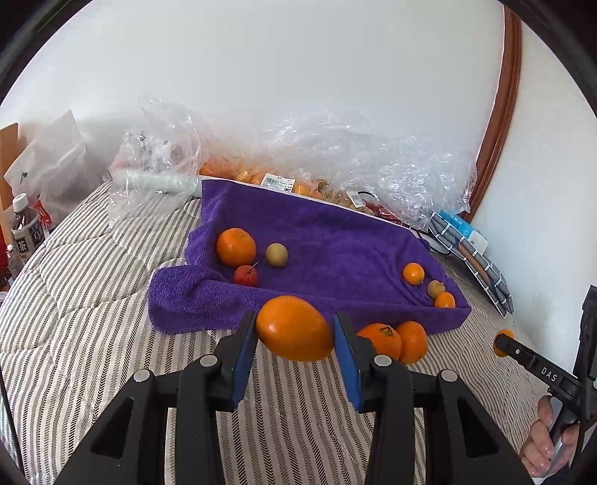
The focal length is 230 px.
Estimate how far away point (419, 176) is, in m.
0.40
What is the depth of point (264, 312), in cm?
11.0
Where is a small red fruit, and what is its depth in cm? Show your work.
Position in the image: (245, 275)
Edge pixels: (234, 273), (257, 277)
Span in the image = √((257 − 234)² + (277 − 273)²) = 23 px
Physical span ≈ 2.1 cm
Distance from the camera = focal length × physical span ÷ span in the image = 230 × 2.1 ÷ 23 = 21.0 cm
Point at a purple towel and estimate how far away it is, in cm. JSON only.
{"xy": [347, 258], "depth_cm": 30.0}
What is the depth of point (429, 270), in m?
0.32
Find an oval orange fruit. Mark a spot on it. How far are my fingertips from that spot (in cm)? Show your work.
Where the fingertips would meet: pixel (294, 318), depth ≈ 13.1 cm
Oval orange fruit: pixel (291, 327), depth ≈ 10.4 cm
Forward = object depth − fingertip depth = 10.4 − 13.1 = -2.7 cm
Right of the fingertips ≈ -0.2 cm
Down from the fingertips ≈ -0.3 cm
Total distance = √(forward² + right² + down²) = √((-2.7)² + (-0.2)² + (-0.3)²) = 2.7 cm
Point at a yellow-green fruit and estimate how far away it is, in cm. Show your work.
Position in the image: (276, 254)
Edge pixels: (276, 243), (276, 267)
Span in the image = 267 − 243 = 24 px
Physical span ≈ 2.5 cm
Distance from the camera = focal length × physical span ÷ span in the image = 230 × 2.5 ÷ 24 = 24.0 cm
